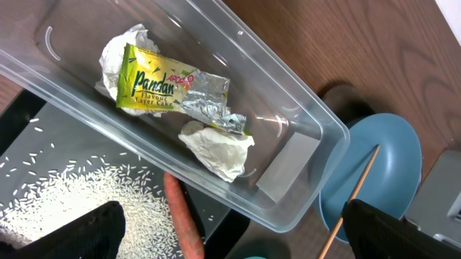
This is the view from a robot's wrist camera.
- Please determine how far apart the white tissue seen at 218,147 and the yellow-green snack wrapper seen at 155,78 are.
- 9.8 centimeters
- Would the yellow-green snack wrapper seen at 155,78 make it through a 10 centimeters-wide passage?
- Yes
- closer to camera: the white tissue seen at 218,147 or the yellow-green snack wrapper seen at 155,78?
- The yellow-green snack wrapper
